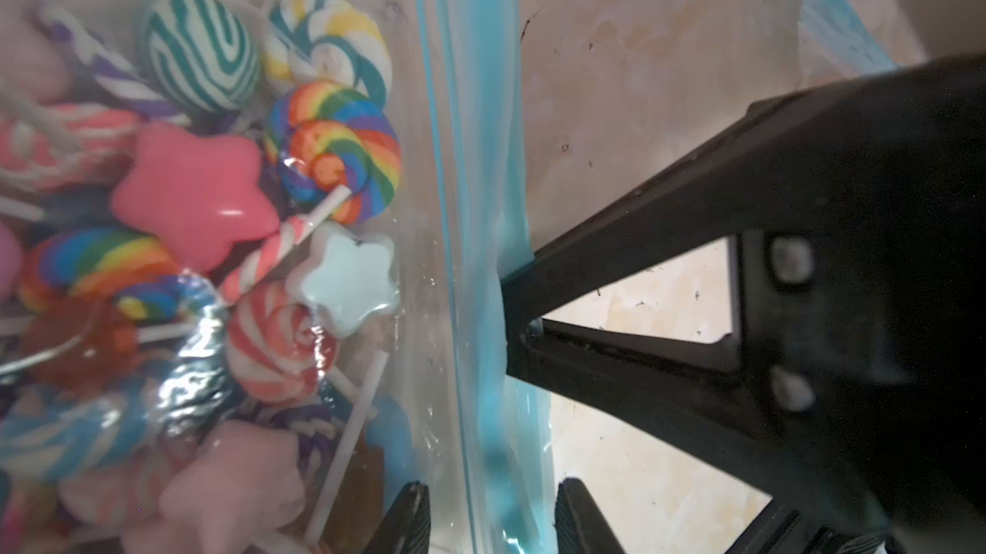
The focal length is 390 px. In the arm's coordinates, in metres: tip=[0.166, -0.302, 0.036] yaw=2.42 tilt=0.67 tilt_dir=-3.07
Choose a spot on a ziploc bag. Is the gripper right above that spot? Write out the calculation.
Ziploc bag: at (199, 249)
Where the gripper would land: (449, 471)
Gap right in the image ≈ -0.057 m
Gap up in the image ≈ 0.057 m
Image right, in the arm's axes = (cos(yaw), sin(yaw)) = (cos(2.42), sin(2.42)) = (-0.751, 0.661)
Image up, in the arm's axes = (-sin(yaw), cos(yaw)) = (-0.661, -0.751)
Move = gap right × image right + gap up × image up = -0.057 × (-0.751, 0.661) + 0.057 × (-0.661, -0.751) = (0.005, -0.080) m
Goal = tip + move = (0.166, -0.302) + (0.005, -0.080) = (0.171, -0.382) m
Length of the move = √(0.005² + (-0.080)²) = 0.080 m
Lined up (within 0.02 m)? 0.080 ≥ 0.02, so no
